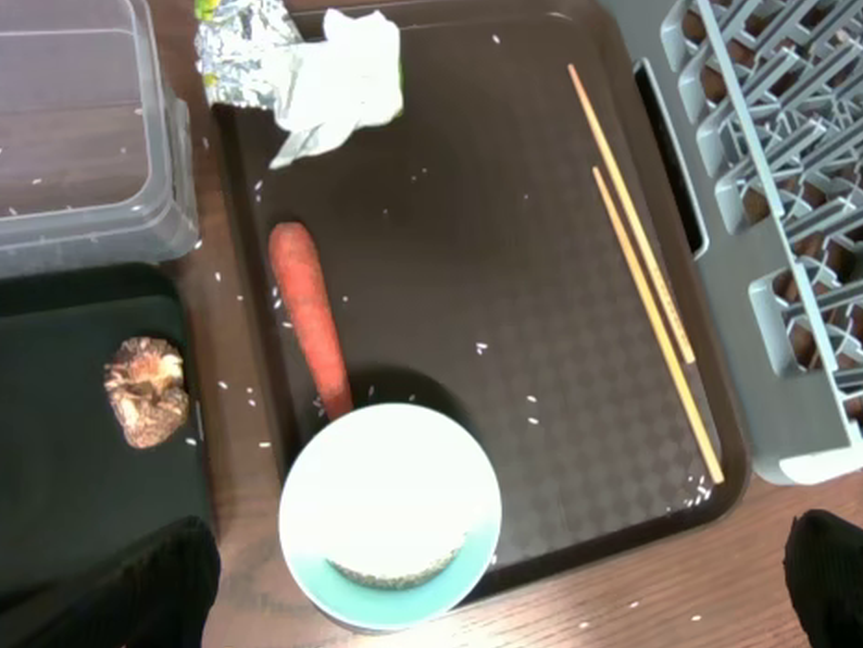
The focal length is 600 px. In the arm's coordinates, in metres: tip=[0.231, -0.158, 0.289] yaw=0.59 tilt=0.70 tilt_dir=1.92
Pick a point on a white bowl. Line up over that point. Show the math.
White bowl: pixel (391, 517)
Going straight down, the gripper lands at: (406, 484)
Error right in the image ≈ -0.008 m
Error up in the image ≈ -0.020 m
Image right, in the arm's axes = (cos(yaw), sin(yaw)) = (cos(0.59), sin(0.59)) = (0.831, 0.556)
Image up, in the arm's axes = (-sin(yaw), cos(yaw)) = (-0.556, 0.831)
Move = error right × image right + error up × image up = -0.008 × (0.831, 0.556) + (-0.020) × (-0.556, 0.831) = (0.004, -0.021) m
Goal = tip + move = (0.231, -0.158) + (0.004, -0.021) = (0.235, -0.179) m
Length of the move = √(0.004² + (-0.021)²) = 0.021 m
Already lined up (within 0.02 m)? 0.021 ≥ 0.02, so no
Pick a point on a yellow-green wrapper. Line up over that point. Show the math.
Yellow-green wrapper: pixel (243, 37)
Going straight down, the gripper lands at: (406, 484)
Error right in the image ≈ -0.113 m
Error up in the image ≈ 0.263 m
Image right, in the arm's axes = (cos(yaw), sin(yaw)) = (cos(0.59), sin(0.59)) = (0.831, 0.556)
Image up, in the arm's axes = (-sin(yaw), cos(yaw)) = (-0.556, 0.831)
Move = error right × image right + error up × image up = -0.113 × (0.831, 0.556) + 0.263 × (-0.556, 0.831) = (-0.240, 0.156) m
Goal = tip + move = (0.231, -0.158) + (-0.240, 0.156) = (-0.009, -0.002) m
Length of the move = √((-0.240)² + 0.156²) = 0.286 m
Already lined up (within 0.02 m)? 0.286 ≥ 0.02, so no
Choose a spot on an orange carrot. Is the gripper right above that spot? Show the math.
Orange carrot: pixel (308, 319)
Going straight down, the gripper lands at: (406, 484)
Error right in the image ≈ -0.064 m
Error up in the image ≈ 0.097 m
Image right, in the arm's axes = (cos(yaw), sin(yaw)) = (cos(0.59), sin(0.59)) = (0.831, 0.556)
Image up, in the arm's axes = (-sin(yaw), cos(yaw)) = (-0.556, 0.831)
Move = error right × image right + error up × image up = -0.064 × (0.831, 0.556) + 0.097 × (-0.556, 0.831) = (-0.107, 0.045) m
Goal = tip + move = (0.231, -0.158) + (-0.107, 0.045) = (0.124, -0.113) m
Length of the move = √((-0.107)² + 0.045²) = 0.116 m
Lined up (within 0.02 m)? 0.116 ≥ 0.02, so no
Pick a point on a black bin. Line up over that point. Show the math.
Black bin: pixel (17, 482)
Going straight down, the gripper lands at: (406, 484)
Error right in the image ≈ -0.219 m
Error up in the image ≈ -0.002 m
Image right, in the arm's axes = (cos(yaw), sin(yaw)) = (cos(0.59), sin(0.59)) = (0.831, 0.556)
Image up, in the arm's axes = (-sin(yaw), cos(yaw)) = (-0.556, 0.831)
Move = error right × image right + error up × image up = -0.219 × (0.831, 0.556) + (-0.002) × (-0.556, 0.831) = (-0.181, -0.123) m
Goal = tip + move = (0.231, -0.158) + (-0.181, -0.123) = (0.050, -0.281) m
Length of the move = √((-0.181)² + (-0.123)²) = 0.219 m
Already lined up (within 0.02 m)? 0.219 ≥ 0.02, so no
